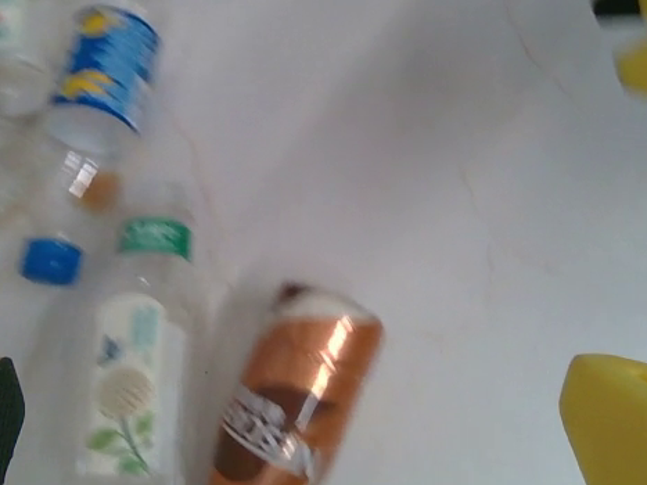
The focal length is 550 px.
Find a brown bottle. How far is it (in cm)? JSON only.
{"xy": [287, 406], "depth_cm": 23.3}
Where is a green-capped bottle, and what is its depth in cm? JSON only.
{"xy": [135, 377], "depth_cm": 24.1}
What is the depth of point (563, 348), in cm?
29.7
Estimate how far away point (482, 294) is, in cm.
31.3
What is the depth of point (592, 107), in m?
0.371
